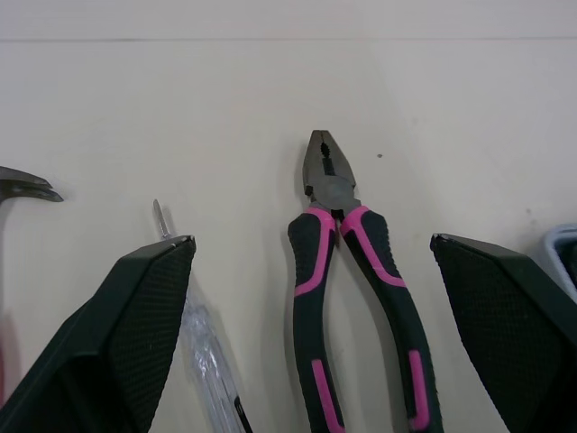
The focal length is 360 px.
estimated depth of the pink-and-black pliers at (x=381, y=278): 6 inches
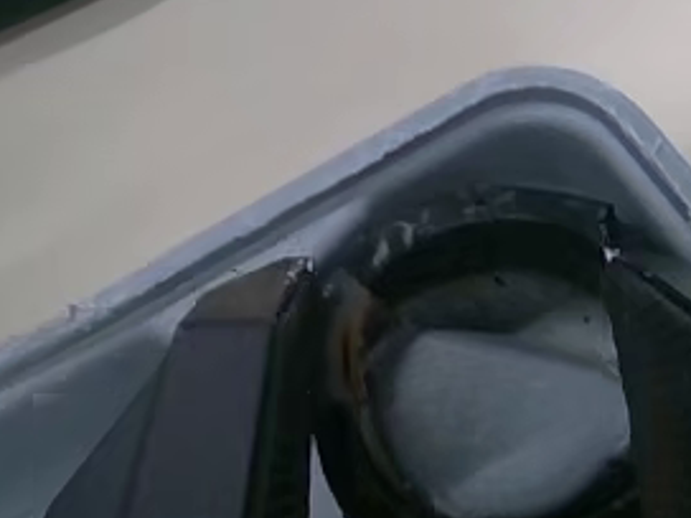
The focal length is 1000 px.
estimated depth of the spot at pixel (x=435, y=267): 5 inches
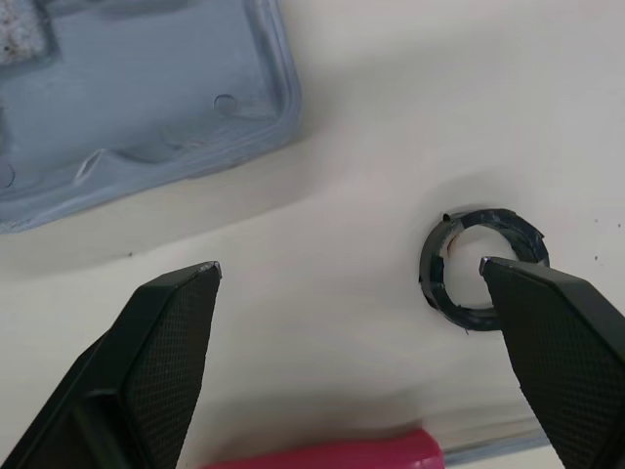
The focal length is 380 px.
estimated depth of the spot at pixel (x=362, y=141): 5 inches
